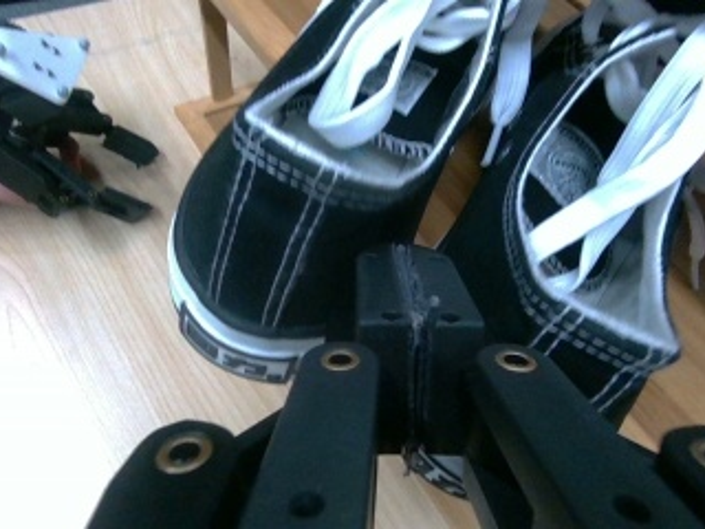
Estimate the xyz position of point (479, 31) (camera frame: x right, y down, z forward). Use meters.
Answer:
(0.040, -0.074, 0.152)

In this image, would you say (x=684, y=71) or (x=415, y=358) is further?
(x=684, y=71)

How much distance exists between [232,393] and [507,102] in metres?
0.260

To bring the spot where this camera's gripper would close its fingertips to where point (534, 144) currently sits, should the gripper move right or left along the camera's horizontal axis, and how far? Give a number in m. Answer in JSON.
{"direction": "right", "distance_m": 0.041}

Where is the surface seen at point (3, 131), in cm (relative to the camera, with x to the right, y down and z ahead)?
(-22.5, -8.6, 30.6)

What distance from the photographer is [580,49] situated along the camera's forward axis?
202 millimetres

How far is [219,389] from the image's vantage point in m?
0.335

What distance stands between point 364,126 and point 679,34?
87 millimetres

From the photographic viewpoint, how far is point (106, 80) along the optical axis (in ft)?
1.523

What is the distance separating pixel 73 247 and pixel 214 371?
15.2 centimetres

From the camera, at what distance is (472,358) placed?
0.080 metres

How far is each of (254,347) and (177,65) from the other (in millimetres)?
446

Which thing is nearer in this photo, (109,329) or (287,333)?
(287,333)

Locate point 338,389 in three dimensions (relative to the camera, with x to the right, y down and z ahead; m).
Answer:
(-0.002, 0.018, 0.068)

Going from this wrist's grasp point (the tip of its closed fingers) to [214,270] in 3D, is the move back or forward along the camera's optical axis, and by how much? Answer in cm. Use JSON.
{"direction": "forward", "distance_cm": 2.1}

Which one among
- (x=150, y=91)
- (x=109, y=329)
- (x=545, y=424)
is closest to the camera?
(x=545, y=424)

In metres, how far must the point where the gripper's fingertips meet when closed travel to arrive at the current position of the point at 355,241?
0.017

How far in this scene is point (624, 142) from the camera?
139 mm

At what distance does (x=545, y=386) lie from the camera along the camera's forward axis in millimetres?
67

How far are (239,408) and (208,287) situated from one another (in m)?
0.220

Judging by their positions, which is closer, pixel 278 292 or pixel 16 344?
pixel 278 292

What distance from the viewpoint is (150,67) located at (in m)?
0.482

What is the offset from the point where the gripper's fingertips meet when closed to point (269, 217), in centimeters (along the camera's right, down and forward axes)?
(-3.0, -1.9, 1.2)

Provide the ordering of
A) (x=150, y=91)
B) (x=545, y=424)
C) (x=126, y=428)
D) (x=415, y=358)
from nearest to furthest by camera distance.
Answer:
1. (x=545, y=424)
2. (x=415, y=358)
3. (x=126, y=428)
4. (x=150, y=91)

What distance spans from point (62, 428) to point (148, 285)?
11.2cm

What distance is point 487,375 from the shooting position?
0.232ft

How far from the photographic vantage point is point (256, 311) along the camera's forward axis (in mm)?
136
